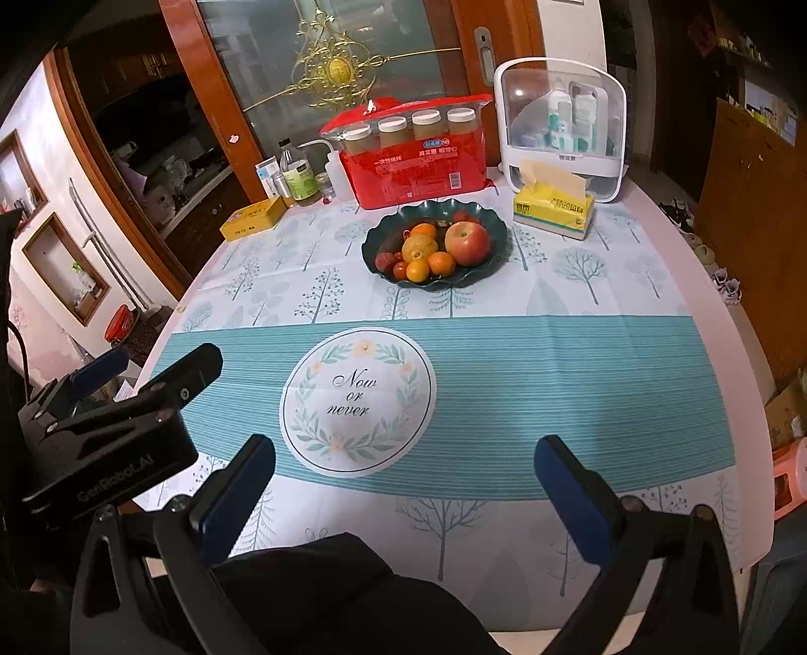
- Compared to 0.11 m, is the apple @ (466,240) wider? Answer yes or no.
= No.
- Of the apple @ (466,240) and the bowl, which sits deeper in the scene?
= bowl
